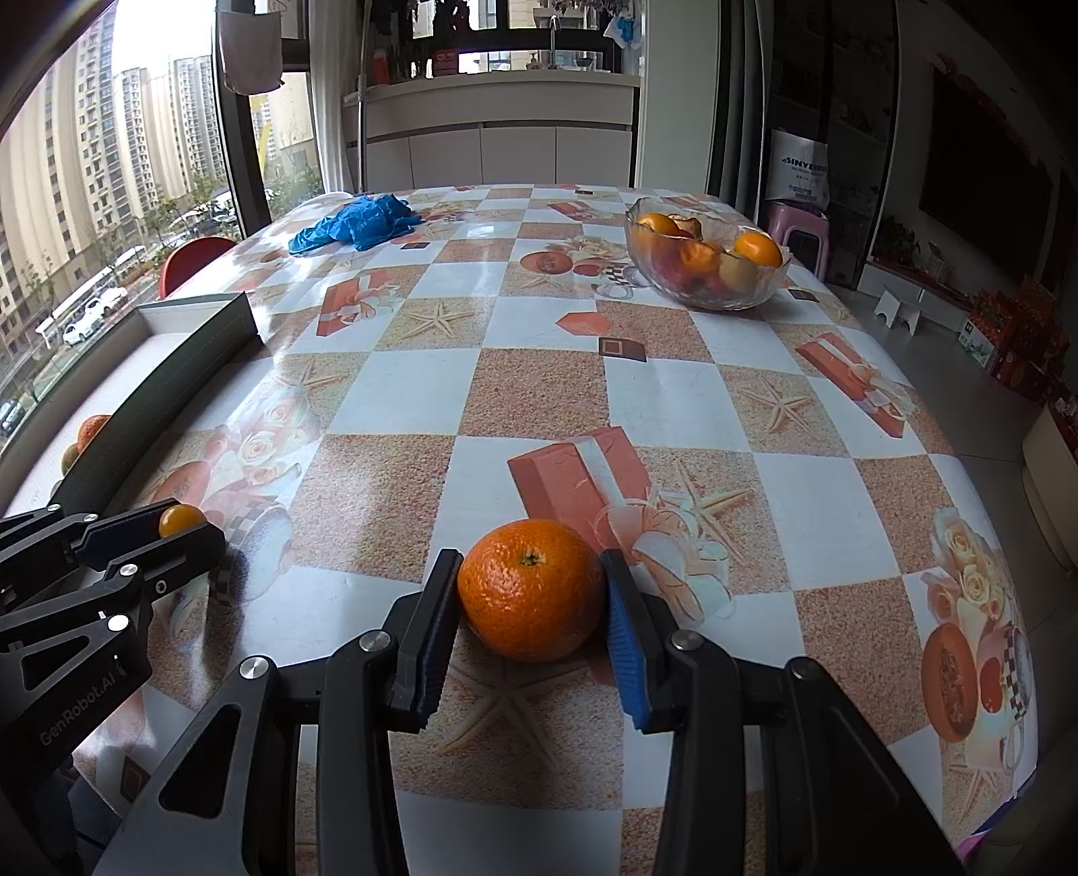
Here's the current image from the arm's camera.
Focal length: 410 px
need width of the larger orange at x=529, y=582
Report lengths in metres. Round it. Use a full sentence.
The larger orange at x=529, y=582 is approximately 0.03 m in width.
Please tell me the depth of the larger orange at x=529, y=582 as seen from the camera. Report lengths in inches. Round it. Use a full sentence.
Relative to the camera, the larger orange at x=529, y=582 sits at a depth of 4 in.
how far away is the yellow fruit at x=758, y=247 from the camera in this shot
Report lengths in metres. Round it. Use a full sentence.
The distance between the lens and the yellow fruit at x=758, y=247 is 0.22 m.
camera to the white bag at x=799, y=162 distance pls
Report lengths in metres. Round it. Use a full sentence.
The distance between the lens and the white bag at x=799, y=162 is 1.00 m.
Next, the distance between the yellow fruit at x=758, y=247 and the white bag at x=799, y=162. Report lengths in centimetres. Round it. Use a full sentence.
In the real scene, the yellow fruit at x=758, y=247 and the white bag at x=799, y=162 are separated by 153 cm, point to point.
